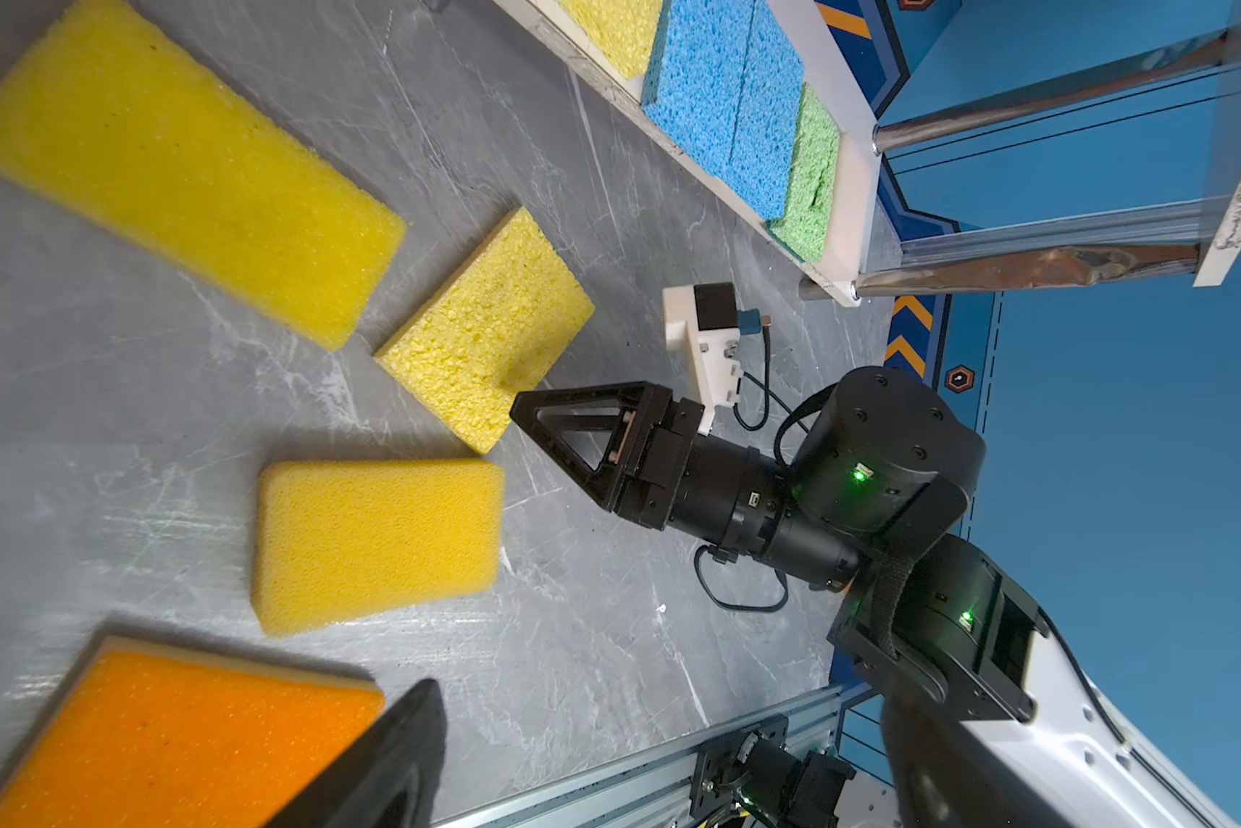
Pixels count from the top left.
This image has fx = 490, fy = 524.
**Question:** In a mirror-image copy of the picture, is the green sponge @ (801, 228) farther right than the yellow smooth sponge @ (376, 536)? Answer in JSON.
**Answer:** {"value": "no"}

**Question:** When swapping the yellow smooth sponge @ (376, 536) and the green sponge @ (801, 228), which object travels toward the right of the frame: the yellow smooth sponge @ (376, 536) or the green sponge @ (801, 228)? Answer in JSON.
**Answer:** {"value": "the yellow smooth sponge"}

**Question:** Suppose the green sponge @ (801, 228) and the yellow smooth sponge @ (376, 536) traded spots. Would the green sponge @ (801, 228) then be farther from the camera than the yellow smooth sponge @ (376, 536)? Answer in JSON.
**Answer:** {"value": "no"}

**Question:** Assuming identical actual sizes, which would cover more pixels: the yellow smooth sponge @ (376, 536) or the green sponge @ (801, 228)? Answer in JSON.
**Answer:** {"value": "the yellow smooth sponge"}

